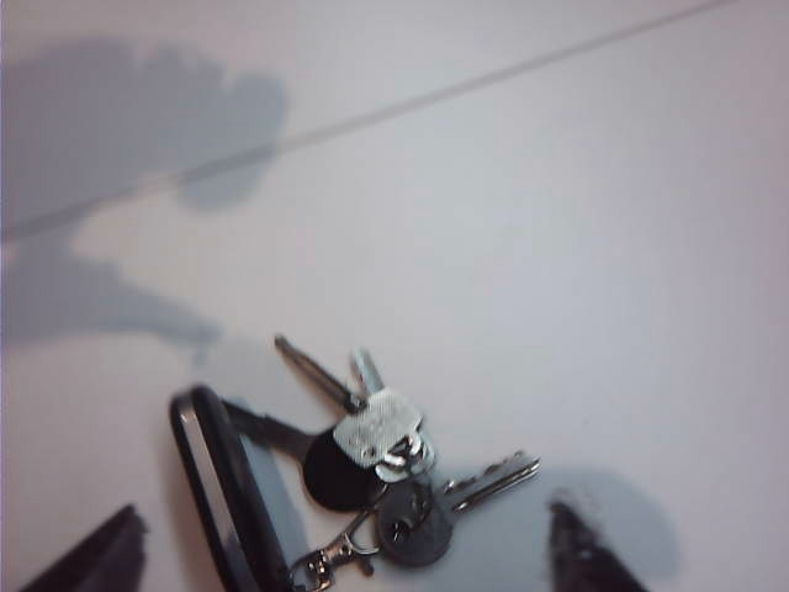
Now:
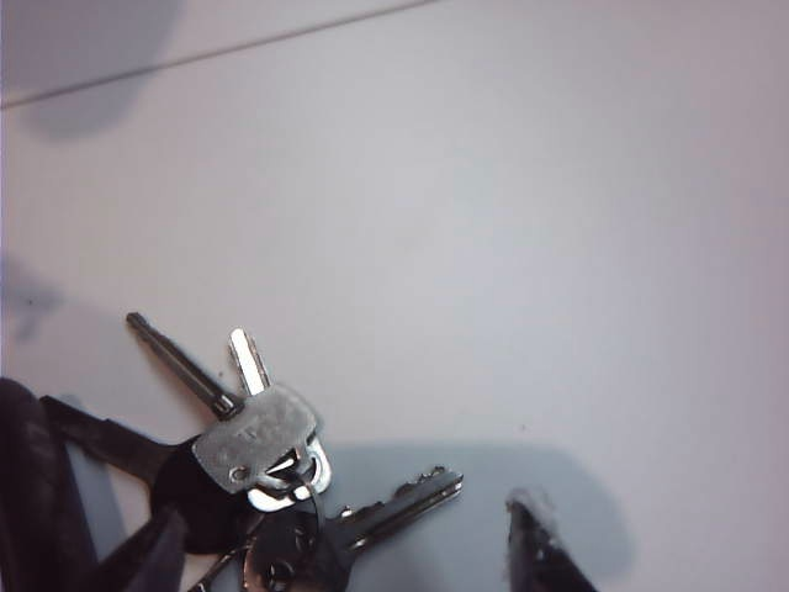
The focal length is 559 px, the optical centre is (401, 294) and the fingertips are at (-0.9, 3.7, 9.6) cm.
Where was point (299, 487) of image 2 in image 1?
[412, 464]
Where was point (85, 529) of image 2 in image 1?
[260, 498]
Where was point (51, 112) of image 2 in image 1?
[197, 193]
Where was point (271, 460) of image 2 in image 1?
[391, 444]
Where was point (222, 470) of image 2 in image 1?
[356, 451]
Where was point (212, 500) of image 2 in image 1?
[349, 472]
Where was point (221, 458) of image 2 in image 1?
[354, 442]
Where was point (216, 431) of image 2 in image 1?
[348, 422]
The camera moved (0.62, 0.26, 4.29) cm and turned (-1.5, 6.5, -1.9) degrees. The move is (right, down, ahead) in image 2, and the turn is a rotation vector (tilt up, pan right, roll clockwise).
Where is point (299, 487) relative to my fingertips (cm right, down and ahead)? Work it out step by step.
Same point in image 1: (412, 464)
Lens distortion: small
Without the rotation = (412, 464) rotated by (1.5, -6.5, 1.9) degrees = (343, 448)
Parallax in x = 343 − 299 = 44 px
Pixels from centre = 343 − 401 = -58 px
Depth = (focal length × move right − pixels from centre × move ahead) / parallax = (559 × 0.62 − (-58) × 4.29) / 44 = (346.58 − (-248.82)) / 44 = 595.4 / 44 = 13.5 cm
Right of the camera = (x − centre x) × depth / focal length = (299 − 401) × 13.5 / 559 = -2.5 cm
Down from the camera = (y − centre y) × depth / focal length = (487 − 294) × 13.5 / 559 = 4.7 cm
Offset = (right, down, depth) − fingertips = (-2.5, 4.7, 13.5) − (-0.9, 3.7, 9.6) = (-1.6, 1.0, 3.9) cm
Would the fingertips close on that exact spot? no
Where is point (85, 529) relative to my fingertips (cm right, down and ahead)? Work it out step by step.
Same point in image 1: (260, 498)
Lens distortion: small
Without the rotation = (260, 498) rotated by (1.5, -6.5, 1.9) degrees = (185, 483)
Parallax in x = 185 − 85 = 100 px
Pixels from centre = 185 − 401 = -216 px
Depth = (focal length × move right − pixels from centre × move ahead) / parallax = (559 × 0.62 − (-216) × 4.29) / 100 = (346.58 − (-926.64)) / 100 = 1273.22 / 100 = 12.7 cm
Right of the camera = (x − centre x) × depth / focal length = (85 − 401) × 12.7 / 559 = -7.2 cm
Down from the camera = (y − centre y) × depth / focal length = (529 − 294) × 12.7 / 559 = 5.3 cm
Offset = (right, down, depth) − fingertips = (-7.2, 5.3, 12.7) − (-0.9, 3.7, 9.6) = (-6.3, 1.6, 3.1) cm
Would the fingertips close on that exact spot? no
